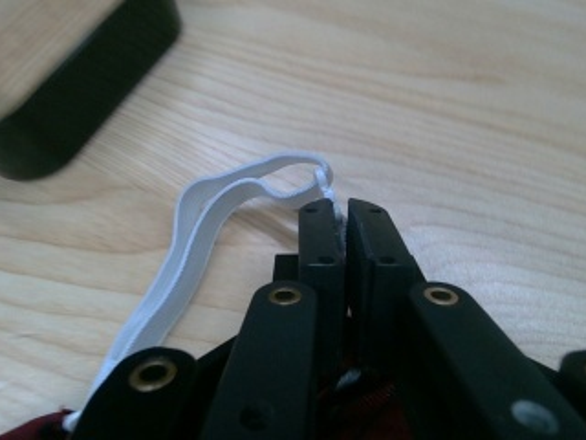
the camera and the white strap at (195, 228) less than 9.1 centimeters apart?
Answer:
no
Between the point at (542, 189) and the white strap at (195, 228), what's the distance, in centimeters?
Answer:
I get 11.6 centimeters.
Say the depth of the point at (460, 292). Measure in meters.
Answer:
Its depth is about 0.072 meters.
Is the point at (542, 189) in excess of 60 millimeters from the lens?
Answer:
yes
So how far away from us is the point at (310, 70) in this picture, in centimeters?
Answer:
Approximately 15.6 centimeters.
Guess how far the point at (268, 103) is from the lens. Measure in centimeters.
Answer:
Roughly 15.1 centimeters from the viewpoint.
